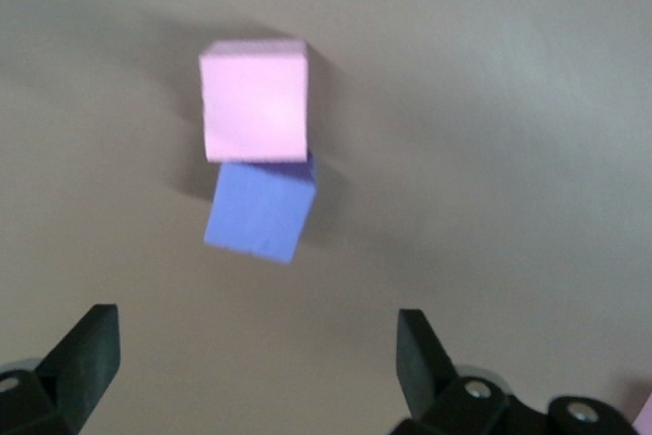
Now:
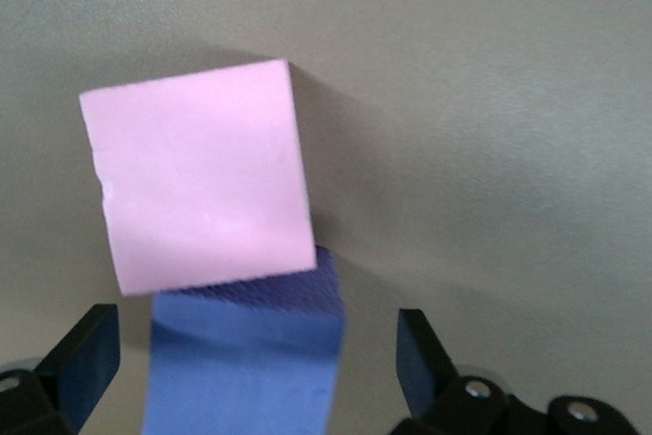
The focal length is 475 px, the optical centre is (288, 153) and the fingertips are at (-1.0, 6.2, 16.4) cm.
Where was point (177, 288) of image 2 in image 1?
[235, 161]
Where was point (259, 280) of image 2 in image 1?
[277, 163]
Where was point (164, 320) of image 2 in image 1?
[226, 175]
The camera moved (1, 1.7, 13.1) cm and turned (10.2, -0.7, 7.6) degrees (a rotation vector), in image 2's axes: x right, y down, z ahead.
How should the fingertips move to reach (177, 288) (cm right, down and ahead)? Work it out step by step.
Same point in image 1: (235, 161)
Lens distortion: small
Without the rotation = (235, 161) rotated by (-10.2, 0.7, -7.6) degrees = (247, 253)
Shift in x = 247 - 177 = 70 px
Pixels from centre = 247 - 288 = -41 px
Depth = (focal length * move right - pixels from centre * move ahead) / shift = (475 * 1 - (-41) * 13.1) / 70 = (475 - (-537.1)) / 70 = 1012.1 / 70 = 14.5 cm
Right of the camera = (x - centre x) * depth / focal length = (177 - 288) * 14.5 / 475 = -3.4 cm
Down from the camera = (y - centre y) * depth / focal length = (288 - 153) * 14.5 / 475 = 4.1 cm
From the fingertips = (right, down, depth) - fingertips = (-3.4, 4.1, 14.5) - (-1.0, 6.2, 16.4) = (-2.4, -2.1, -1.9) cm
If I closed now, would that point be between the fingertips? no
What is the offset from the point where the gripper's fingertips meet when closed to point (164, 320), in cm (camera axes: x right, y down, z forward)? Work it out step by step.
Same point in image 1: (226, 175)
Lens distortion: small
Without the rotation = (226, 175) rotated by (-10.2, 0.7, -7.6) degrees = (240, 269)
Shift in x = 240 - 164 = 76 px
Pixels from centre = 240 - 288 = -48 px
Depth = (focal length * move right - pixels from centre * move ahead) / shift = (475 * 1 - (-48) * 13.1) / 76 = (475 - (-628.8)) / 76 = 1103.8 / 76 = 14.5 cm
Right of the camera = (x - centre x) * depth / focal length = (164 - 288) * 14.5 / 475 = -3.8 cm
Down from the camera = (y - centre y) * depth / focal length = (320 - 153) * 14.5 / 475 = 5.1 cm
From the fingertips = (right, down, depth) - fingertips = (-3.8, 5.1, 14.5) - (-1.0, 6.2, 16.4) = (-2.8, -1.1, -1.9) cm
If I closed now, would that point be between the fingertips? maybe
